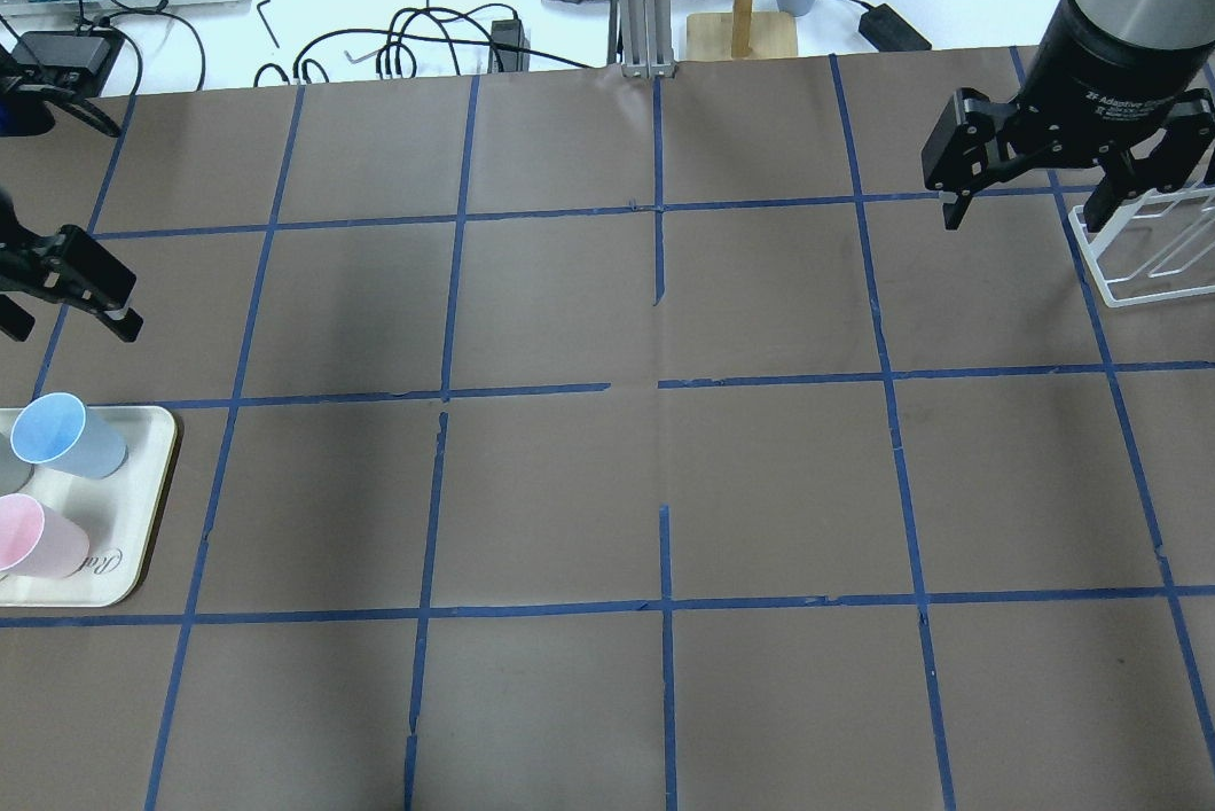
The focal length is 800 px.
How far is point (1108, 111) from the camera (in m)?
0.399
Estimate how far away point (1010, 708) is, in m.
0.730
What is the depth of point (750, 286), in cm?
92.9
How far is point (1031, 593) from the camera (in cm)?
77.0
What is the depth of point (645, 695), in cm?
75.0
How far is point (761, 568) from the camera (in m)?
0.795
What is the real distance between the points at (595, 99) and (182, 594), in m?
0.760
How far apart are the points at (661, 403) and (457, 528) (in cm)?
25.2
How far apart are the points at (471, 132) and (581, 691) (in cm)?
70.6
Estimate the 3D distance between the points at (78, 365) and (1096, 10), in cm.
105.2
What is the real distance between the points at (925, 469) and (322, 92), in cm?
92.0
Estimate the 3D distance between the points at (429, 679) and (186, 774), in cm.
23.5
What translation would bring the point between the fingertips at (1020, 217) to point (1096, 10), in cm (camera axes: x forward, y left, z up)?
-17.0, 4.5, 5.6
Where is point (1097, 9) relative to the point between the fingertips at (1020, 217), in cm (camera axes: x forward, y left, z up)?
-17.2, 4.6, 5.6
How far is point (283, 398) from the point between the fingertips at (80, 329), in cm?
30.2
